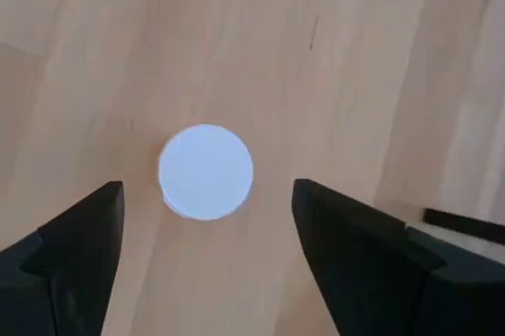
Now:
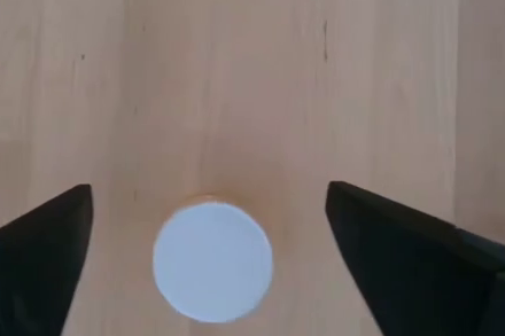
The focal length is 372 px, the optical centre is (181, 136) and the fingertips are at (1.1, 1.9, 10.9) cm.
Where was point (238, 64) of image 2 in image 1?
[240, 36]
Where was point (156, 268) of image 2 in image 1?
[160, 169]
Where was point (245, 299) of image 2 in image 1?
[225, 204]
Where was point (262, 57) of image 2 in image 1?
[261, 34]
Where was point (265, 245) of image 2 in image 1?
[249, 167]
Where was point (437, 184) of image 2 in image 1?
[367, 172]
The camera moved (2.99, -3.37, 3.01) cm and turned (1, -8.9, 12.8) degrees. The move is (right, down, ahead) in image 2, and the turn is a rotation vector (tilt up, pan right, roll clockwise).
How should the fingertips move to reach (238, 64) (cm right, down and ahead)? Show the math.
Same point in image 1: (240, 36)
Lens distortion: small
With the camera's turn undone = (240, 36) rotated by (-1, 8.9, -12.8) degrees = (276, 22)
Disparity in y = 22 − 64 = -42 px
Pixels from centre = 22 − 136 = -114 px
Depth = (focal length × move down − pixels from centre × move ahead) ÷ disparity = (372 × (-3.37) − (-114) × 3.01) ÷ (-42) = (-1253.64 − (-343.14)) ÷ (-42) = -910.5 ÷ (-42) = 21.7 cm
Right of the camera = (x − centre x) × depth ÷ focal length = (238 − 181) × 21.7 ÷ 372 = 3.3 cm
Down from the camera = (y − centre y) × depth ÷ focal length = (64 − 136) × 21.7 ÷ 372 = -4.2 cm
Offset = (right, down, depth) − fingertips = (3.3, -4.2, 21.7) − (1.1, 1.9, 10.9) = (2.2, -6.1, 10.8) cm
If I closed now, would that point be between the fingertips? no
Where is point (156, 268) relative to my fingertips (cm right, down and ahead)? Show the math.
Same point in image 1: (160, 169)
Lens distortion: small
With the camera's turn undone = (160, 169) rotated by (-1, 8.9, -12.8) degrees = (226, 173)
Disparity in y = 173 − 268 = -95 px
Pixels from centre = 173 − 136 = 37 px
Depth = (focal length × move down − pixels from centre × move ahead) ÷ disparity = (372 × (-3.37) − 37 × 3.01) ÷ (-95) = (-1253.64 − 111.37) ÷ (-95) = -1365.01 ÷ (-95) = 14.4 cm
Right of the camera = (x − centre x) × depth ÷ focal length = (156 − 181) × 14.4 ÷ 372 = -1.0 cm
Down from the camera = (y − centre y) × depth ÷ focal length = (268 − 136) × 14.4 ÷ 372 = 5.1 cm
Offset = (right, down, depth) − fingertips = (-1.0, 5.1, 14.4) − (1.1, 1.9, 10.9) = (-2.1, 3.2, 3.5) cm
If I closed now, would that point be between the fingertips? no
